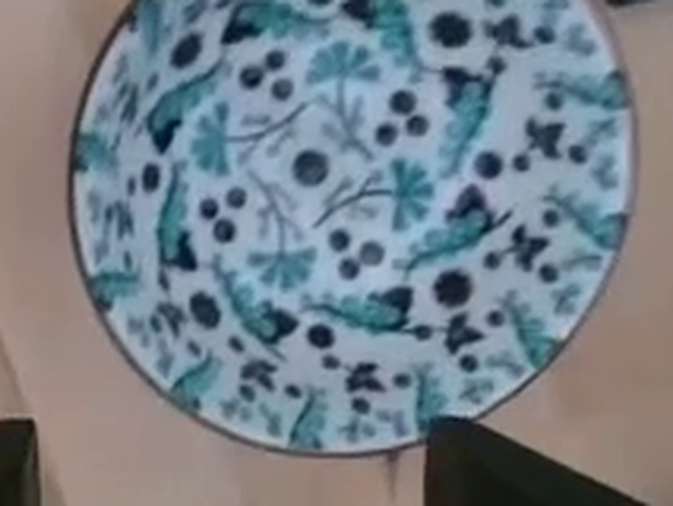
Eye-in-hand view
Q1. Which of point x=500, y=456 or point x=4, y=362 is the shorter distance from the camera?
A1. point x=500, y=456

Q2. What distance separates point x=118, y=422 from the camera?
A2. 26.4 cm

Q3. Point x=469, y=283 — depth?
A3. 25.3 cm

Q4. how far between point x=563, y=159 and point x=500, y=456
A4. 15.3 cm

